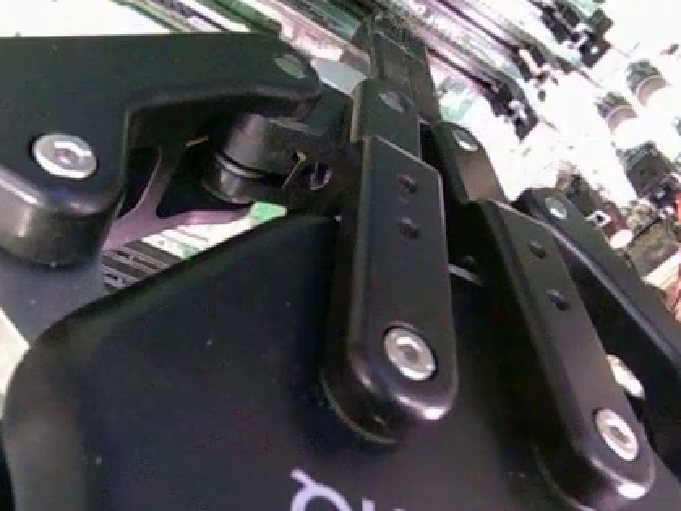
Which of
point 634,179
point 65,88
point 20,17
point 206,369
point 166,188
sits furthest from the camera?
point 634,179

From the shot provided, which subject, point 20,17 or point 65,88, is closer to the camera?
point 65,88

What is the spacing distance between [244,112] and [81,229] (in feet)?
0.134

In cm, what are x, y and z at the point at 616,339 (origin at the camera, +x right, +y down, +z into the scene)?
(4.3, 1.3, 10.2)

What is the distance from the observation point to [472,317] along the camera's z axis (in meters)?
0.086

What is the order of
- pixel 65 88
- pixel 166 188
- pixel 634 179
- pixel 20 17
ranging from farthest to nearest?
pixel 634 179
pixel 20 17
pixel 166 188
pixel 65 88

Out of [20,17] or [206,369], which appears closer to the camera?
[206,369]

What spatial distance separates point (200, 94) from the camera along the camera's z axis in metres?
0.094

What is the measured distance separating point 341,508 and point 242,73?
0.071 meters

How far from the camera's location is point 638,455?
0.227 ft

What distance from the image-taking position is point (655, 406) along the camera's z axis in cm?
9.4

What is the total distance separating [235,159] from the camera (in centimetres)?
11.0

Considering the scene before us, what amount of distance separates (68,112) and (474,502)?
64 millimetres

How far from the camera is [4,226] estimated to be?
0.229 feet

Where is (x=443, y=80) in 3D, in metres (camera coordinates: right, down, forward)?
(0.025, -0.042, 0.161)

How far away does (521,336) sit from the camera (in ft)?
0.265

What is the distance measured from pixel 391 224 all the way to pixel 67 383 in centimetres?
4.3

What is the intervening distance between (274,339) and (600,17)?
0.120 m

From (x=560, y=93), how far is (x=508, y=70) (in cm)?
1.4

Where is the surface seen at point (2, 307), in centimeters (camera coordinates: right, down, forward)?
(-3.6, 0.6, 6.7)

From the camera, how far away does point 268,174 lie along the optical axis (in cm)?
11.3

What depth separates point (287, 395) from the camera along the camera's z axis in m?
0.061

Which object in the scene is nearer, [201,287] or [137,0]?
[201,287]
